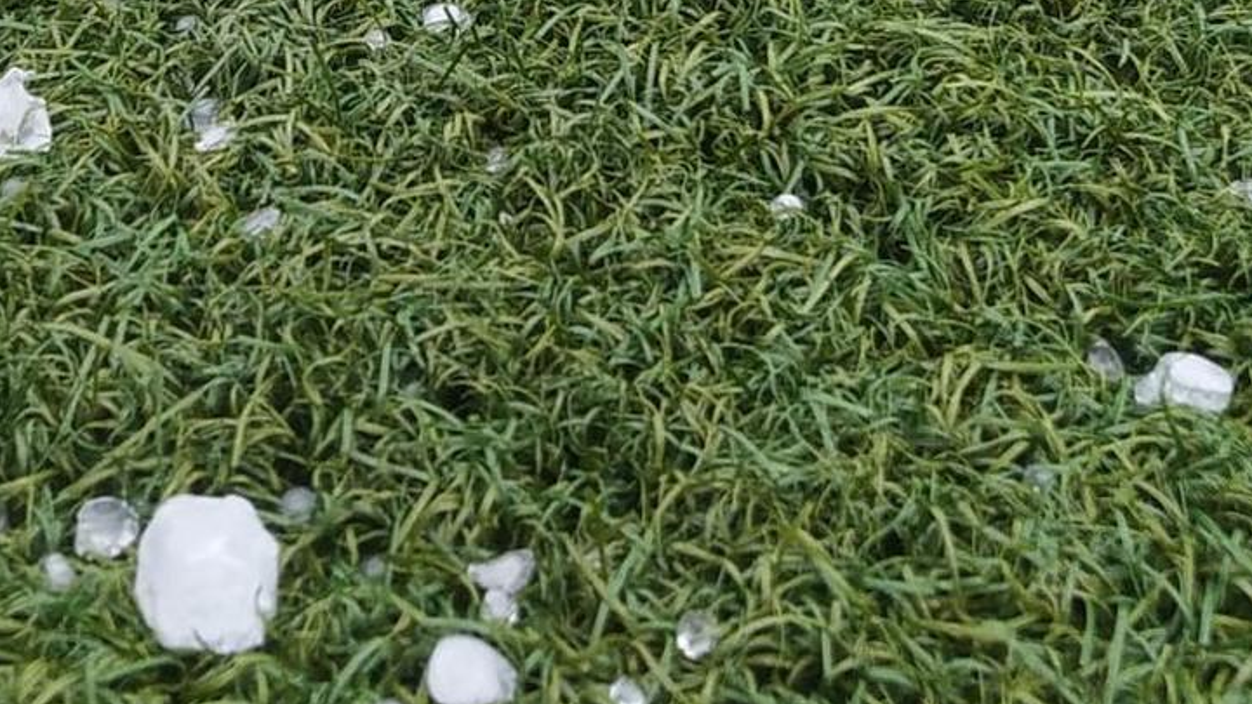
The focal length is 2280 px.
What's the distance to the melting ice chunk near 207,574 from the camera position? Measure in mm. Number only.
547

What's the distance to the surface at 139,346 from the camera position? Measure in mm. Number only.
596

What's the distance to the surface at 882,411 from the camera position? Measure in mm. Number only.
585

What's the distance to the surface at 828,435 from the camera position? Measure in mm. Number only.
579

What's the distance to the surface at 998,652 from the camera position? Measure in mm. Number only.
545

Find the distance between the melting ice chunk near 207,574 and the surface at 998,652. Measure in mm. Number only.
190

Give the 3D distance separating the surface at 882,411 and the surface at 828,435. Measure in mm. Number only.
18

